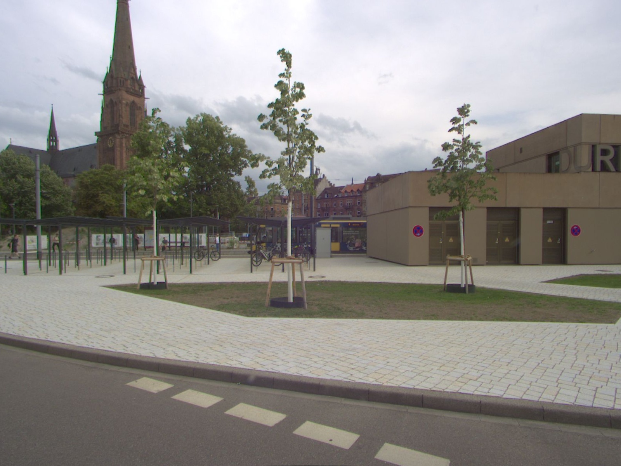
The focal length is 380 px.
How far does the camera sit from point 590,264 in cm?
1974

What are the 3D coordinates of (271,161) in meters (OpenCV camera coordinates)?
(-0.93, -1.65, 9.21)

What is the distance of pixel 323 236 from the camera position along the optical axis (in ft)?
88.9

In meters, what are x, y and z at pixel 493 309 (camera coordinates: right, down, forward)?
(4.24, 1.72, 8.86)

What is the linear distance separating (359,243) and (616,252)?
1673 centimetres

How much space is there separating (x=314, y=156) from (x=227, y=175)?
52355 mm

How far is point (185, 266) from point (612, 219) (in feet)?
74.1

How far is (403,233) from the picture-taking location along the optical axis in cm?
1969

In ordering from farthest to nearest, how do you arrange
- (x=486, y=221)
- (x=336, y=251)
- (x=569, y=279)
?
1. (x=336, y=251)
2. (x=486, y=221)
3. (x=569, y=279)

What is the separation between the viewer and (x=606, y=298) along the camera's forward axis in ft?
33.9

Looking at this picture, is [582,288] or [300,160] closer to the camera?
[300,160]

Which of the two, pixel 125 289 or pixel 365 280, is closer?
pixel 125 289

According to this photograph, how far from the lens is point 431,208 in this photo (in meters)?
19.3

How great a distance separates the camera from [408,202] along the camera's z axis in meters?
19.1

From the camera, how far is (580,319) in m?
7.77

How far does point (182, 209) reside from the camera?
207ft

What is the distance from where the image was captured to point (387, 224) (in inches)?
895

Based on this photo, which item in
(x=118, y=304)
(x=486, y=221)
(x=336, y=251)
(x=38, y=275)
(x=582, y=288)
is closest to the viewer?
(x=118, y=304)

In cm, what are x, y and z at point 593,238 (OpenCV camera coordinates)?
(1455, 27, 1967)

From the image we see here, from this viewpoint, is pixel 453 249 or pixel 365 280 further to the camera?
pixel 453 249

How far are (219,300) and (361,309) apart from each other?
3895mm

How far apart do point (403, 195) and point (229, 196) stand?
1792 inches

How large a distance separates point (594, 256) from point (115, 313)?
72.7 feet
